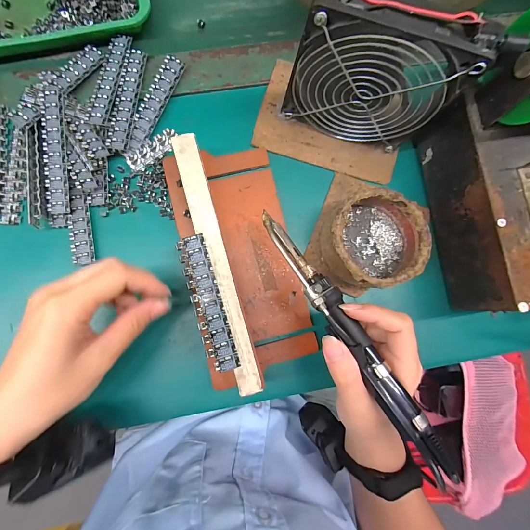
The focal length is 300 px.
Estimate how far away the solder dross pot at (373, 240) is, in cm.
26.8
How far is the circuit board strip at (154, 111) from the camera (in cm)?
28.9
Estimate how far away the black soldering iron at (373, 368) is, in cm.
20.9
